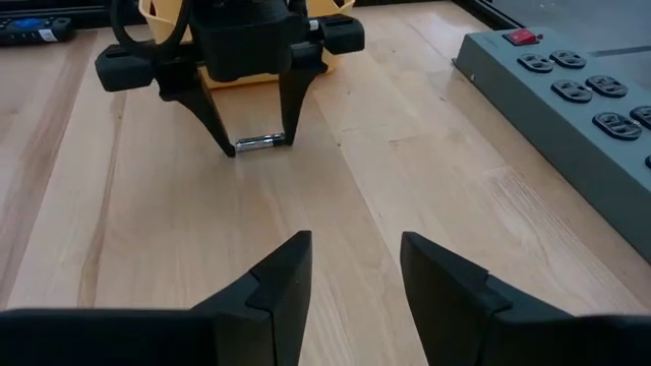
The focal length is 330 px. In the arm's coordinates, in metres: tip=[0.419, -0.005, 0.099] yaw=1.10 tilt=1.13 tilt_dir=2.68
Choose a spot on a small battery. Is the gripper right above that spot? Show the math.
Small battery: at (265, 141)
Going straight down, the gripper lands at: (348, 347)
Error right in the image ≈ -0.067 m
Error up in the image ≈ 0.167 m
Image right, in the arm's axes = (cos(yaw), sin(yaw)) = (cos(1.10), sin(1.10)) = (0.454, 0.891)
Image up, in the arm's axes = (-sin(yaw), cos(yaw)) = (-0.891, 0.454)
Move = error right × image right + error up × image up = -0.067 × (0.454, 0.891) + 0.167 × (-0.891, 0.454) = (-0.179, 0.016) m
New position = tip + move = (0.419, -0.005) + (-0.179, 0.016) = (0.240, 0.011) m
Length of the move = √((-0.179)² + 0.016²) = 0.180 m
Lined up (within 0.02 m)? 0.180 ≥ 0.02, so no
